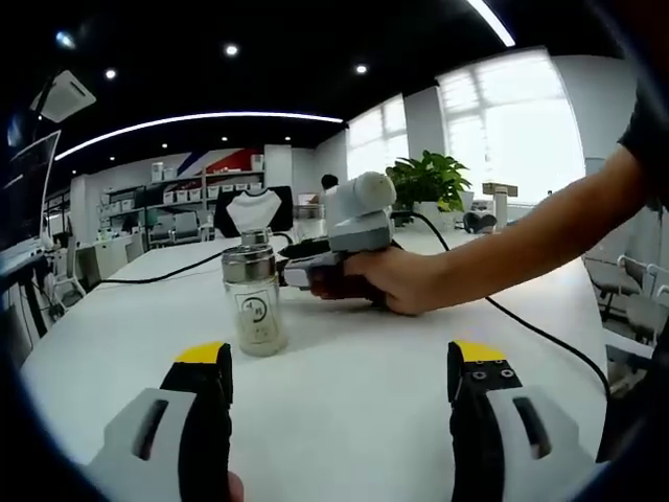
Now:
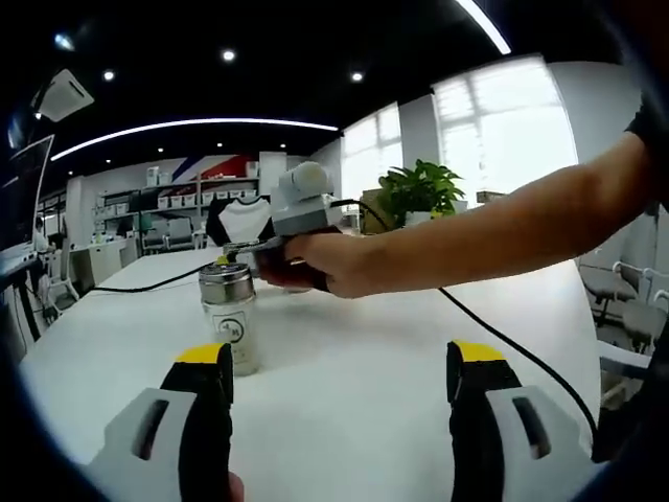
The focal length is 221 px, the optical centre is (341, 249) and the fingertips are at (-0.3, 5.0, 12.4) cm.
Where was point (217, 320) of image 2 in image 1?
[241, 299]
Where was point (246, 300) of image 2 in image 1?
[268, 280]
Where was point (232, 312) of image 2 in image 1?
[255, 291]
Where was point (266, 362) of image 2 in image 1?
[287, 343]
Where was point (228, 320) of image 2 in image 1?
[251, 299]
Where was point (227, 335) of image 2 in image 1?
[250, 314]
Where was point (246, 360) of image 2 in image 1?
[268, 340]
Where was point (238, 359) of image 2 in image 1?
[261, 339]
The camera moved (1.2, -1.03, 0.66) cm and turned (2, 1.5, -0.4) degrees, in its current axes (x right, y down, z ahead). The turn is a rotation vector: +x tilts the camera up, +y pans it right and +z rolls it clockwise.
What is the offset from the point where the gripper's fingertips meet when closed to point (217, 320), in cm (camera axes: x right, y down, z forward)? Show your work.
Match in image 1: (241, 299)
Lens distortion: too large to triangulate
Estimated depth ≈ 13.7 cm
Right of the camera ≈ -9.0 cm
Down from the camera ≈ 5.2 cm
From the fingertips = (right, down, depth) - fingertips = (-9.0, 5.2, 13.7) - (-0.3, 5.0, 12.4) = (-8.7, 0.2, 1.3) cm
If I closed now, would that point be between the fingertips? no
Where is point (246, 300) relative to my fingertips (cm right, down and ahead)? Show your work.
Match in image 1: (268, 280)
Lens distortion: too large to triangulate
Estimated depth ≈ 15.0 cm
Right of the camera ≈ -7.1 cm
Down from the camera ≈ 3.8 cm
From the fingertips = (right, down, depth) - fingertips = (-7.1, 3.8, 15.0) - (-0.3, 5.0, 12.4) = (-6.8, -1.2, 2.6) cm
If I closed now, would that point be between the fingertips? no
